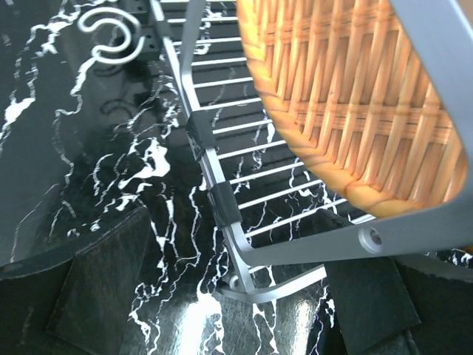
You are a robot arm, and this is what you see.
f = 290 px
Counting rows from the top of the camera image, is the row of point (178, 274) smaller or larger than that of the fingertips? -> larger
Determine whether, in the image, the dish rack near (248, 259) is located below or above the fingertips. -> below
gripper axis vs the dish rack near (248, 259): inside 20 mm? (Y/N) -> N
